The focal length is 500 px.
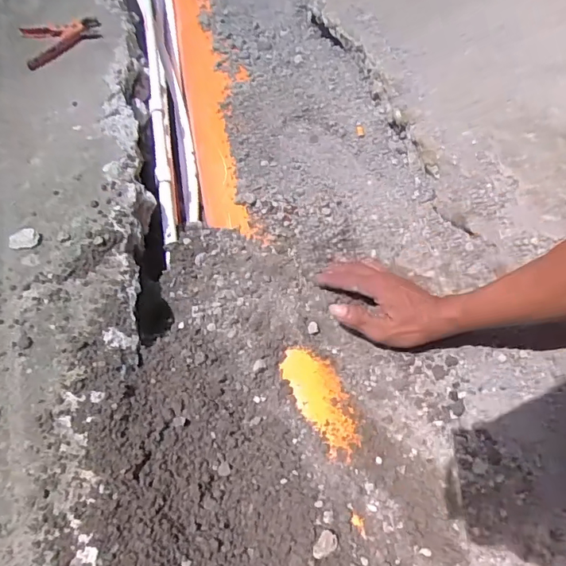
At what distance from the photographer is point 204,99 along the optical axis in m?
0.94

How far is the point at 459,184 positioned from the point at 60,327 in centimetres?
51.6

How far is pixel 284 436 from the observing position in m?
0.51

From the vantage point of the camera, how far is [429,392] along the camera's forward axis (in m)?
0.52

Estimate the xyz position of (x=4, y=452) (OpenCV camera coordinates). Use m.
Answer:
(-0.259, 0.158, 0.462)

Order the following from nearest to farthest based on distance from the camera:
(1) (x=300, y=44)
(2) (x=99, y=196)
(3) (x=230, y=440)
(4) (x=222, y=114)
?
(3) (x=230, y=440), (2) (x=99, y=196), (4) (x=222, y=114), (1) (x=300, y=44)

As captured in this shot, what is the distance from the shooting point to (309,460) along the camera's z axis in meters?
0.49

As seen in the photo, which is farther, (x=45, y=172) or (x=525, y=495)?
(x=45, y=172)

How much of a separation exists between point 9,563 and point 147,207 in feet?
1.58

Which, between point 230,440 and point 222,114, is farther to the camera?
point 222,114

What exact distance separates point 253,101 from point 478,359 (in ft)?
1.96

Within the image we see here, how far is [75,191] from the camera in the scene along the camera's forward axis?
70.0 cm

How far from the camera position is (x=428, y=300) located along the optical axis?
1.686 feet

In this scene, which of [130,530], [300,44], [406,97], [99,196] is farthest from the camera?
[300,44]

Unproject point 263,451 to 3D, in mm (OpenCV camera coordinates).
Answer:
(-19, 168, 496)

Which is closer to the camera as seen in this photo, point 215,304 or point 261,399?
point 261,399

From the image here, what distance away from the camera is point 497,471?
0.48m

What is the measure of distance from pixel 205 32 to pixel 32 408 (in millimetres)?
926

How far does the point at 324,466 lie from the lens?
484mm

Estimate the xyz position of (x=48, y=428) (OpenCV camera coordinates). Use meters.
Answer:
(-0.223, 0.138, 0.475)

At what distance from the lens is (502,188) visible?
618 millimetres

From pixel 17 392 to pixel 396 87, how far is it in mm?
686

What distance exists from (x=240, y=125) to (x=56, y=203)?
0.33 m
